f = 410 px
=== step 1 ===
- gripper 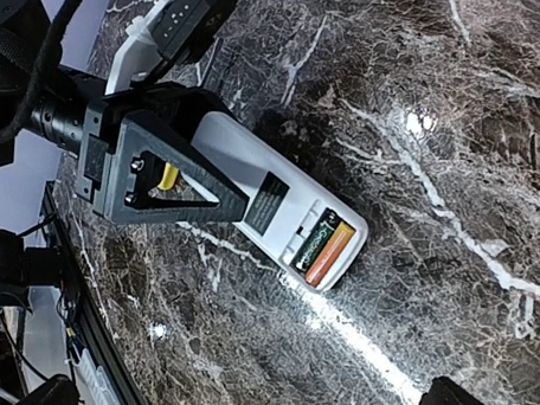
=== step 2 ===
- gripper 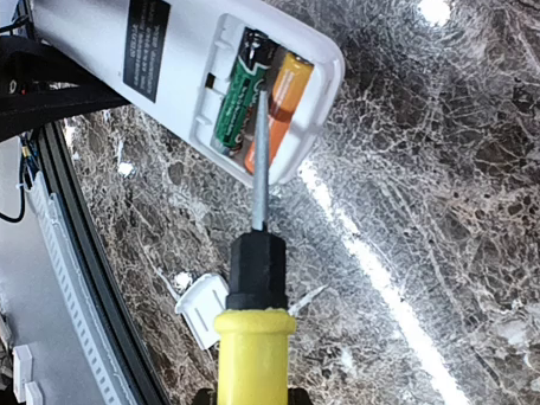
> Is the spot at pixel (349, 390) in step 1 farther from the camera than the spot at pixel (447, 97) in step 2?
Yes
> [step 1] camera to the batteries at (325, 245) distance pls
23 centimeters
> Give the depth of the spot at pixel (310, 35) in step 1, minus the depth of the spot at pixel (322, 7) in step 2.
9 centimeters
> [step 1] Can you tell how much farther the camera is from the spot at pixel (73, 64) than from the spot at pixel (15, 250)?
9 centimeters
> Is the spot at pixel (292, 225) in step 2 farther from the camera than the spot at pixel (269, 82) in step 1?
No
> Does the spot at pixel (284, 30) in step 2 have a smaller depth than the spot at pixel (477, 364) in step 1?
Yes
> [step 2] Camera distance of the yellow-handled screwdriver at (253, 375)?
8 centimeters
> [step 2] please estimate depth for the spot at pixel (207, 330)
24 centimeters
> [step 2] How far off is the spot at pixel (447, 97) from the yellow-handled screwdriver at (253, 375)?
13 centimeters
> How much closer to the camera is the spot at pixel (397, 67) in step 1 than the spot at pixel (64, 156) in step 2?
17 centimeters
